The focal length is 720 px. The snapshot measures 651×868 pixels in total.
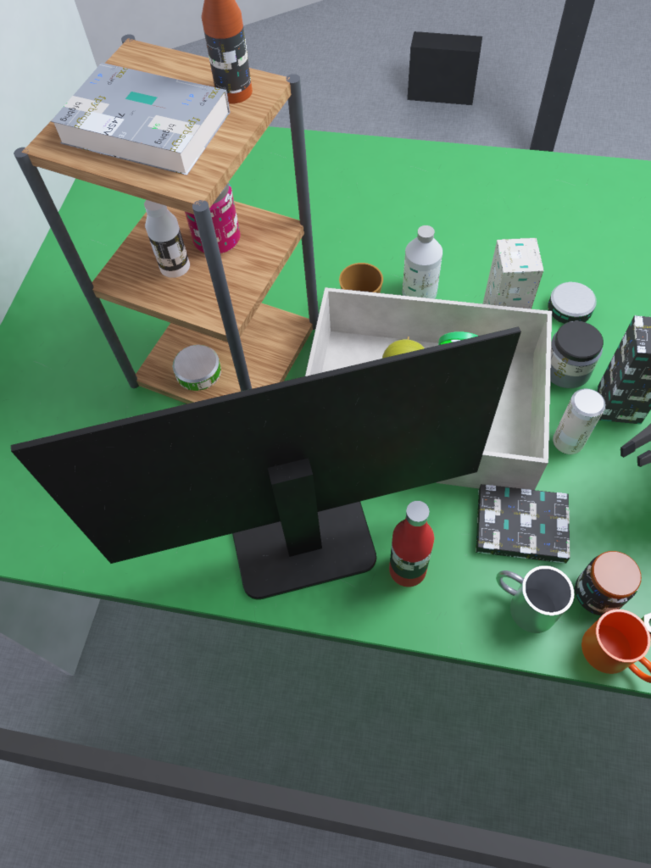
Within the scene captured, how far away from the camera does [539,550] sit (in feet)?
3.738

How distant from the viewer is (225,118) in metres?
0.919

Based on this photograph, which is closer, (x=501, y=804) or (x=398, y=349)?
(x=398, y=349)

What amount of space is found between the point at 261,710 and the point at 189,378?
42.40 inches

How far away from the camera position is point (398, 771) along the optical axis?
1.867 m

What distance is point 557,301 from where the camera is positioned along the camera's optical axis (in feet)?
4.501

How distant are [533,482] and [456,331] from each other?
12.93 inches

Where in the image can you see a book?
(142, 118)

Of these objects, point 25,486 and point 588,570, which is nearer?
point 588,570

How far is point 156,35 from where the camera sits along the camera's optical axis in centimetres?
338.2

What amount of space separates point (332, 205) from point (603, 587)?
97.7cm

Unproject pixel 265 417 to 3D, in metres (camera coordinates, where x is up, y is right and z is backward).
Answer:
(0.019, -0.070, -0.842)

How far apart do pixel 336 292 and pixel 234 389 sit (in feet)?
0.837

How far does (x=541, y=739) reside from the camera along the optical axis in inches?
74.43

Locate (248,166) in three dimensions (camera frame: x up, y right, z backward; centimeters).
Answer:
(61.0, -17.5, -164.6)

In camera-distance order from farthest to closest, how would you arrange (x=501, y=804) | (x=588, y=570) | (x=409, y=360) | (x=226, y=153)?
(x=501, y=804), (x=588, y=570), (x=226, y=153), (x=409, y=360)

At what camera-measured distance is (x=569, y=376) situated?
4.196 feet

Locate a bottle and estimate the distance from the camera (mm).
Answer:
(411, 546), 1011 mm

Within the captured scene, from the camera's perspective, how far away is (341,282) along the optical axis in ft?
4.401
